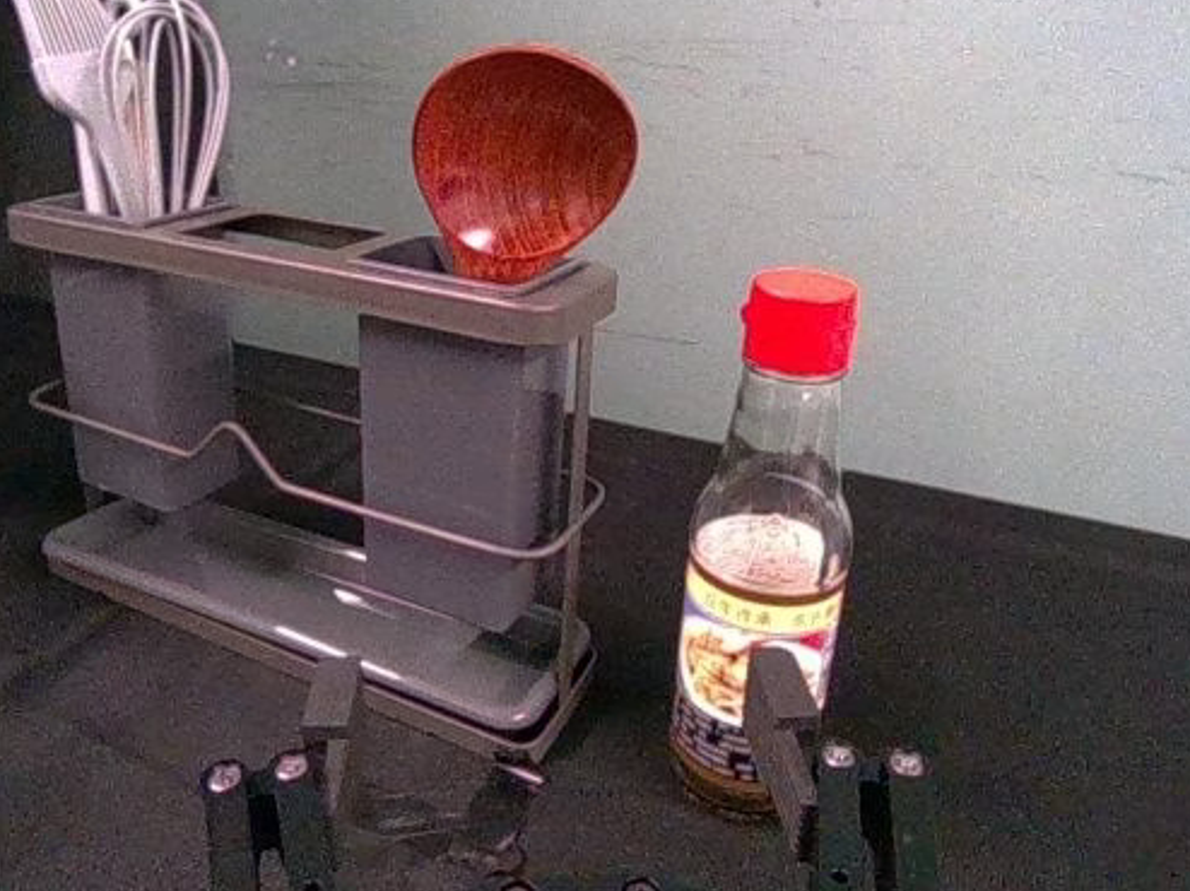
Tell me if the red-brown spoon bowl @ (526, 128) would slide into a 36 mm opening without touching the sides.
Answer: no
